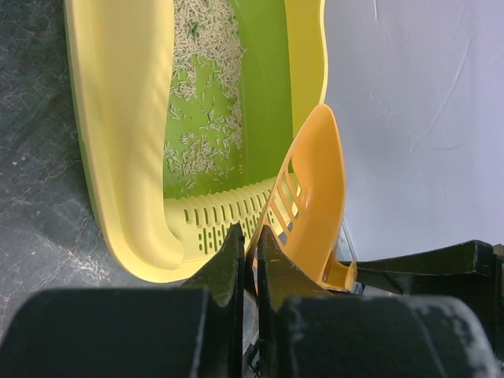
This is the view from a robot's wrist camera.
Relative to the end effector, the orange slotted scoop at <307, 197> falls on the right.
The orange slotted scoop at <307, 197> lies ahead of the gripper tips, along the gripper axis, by 5.5 cm.
